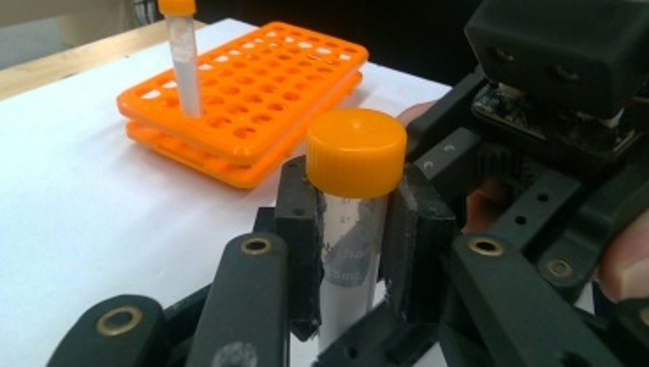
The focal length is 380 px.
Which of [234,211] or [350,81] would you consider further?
[350,81]

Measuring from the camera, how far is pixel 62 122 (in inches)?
12.68

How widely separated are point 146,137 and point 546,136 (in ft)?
0.877

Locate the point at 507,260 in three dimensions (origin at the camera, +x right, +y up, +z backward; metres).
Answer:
(0.032, -0.014, -0.069)

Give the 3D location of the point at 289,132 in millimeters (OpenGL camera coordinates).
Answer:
(-27, 39, -294)

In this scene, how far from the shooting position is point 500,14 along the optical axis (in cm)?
10.7

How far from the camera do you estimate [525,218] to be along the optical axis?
110mm

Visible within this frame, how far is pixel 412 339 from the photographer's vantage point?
0.109m

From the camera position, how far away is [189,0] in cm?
22.4

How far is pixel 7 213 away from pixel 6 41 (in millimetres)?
2270

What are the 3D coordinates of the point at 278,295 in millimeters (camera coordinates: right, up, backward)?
(-7, -18, -60)

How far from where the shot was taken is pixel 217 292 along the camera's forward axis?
0.198 feet

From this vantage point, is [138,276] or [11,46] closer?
[138,276]

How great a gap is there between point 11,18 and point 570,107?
5.813 feet

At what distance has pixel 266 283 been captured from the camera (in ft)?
0.206

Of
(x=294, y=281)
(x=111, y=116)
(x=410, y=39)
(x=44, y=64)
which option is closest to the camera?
(x=294, y=281)

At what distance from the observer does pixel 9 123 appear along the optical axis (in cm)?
31.0

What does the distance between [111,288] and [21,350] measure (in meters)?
0.047

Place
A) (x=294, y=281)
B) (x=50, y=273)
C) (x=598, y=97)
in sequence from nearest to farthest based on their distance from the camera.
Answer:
(x=294, y=281) < (x=598, y=97) < (x=50, y=273)

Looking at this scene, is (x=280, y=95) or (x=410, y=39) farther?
(x=410, y=39)

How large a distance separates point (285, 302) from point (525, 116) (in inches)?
4.23

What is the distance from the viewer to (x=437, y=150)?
13.8 centimetres

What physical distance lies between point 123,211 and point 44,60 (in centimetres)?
32.3
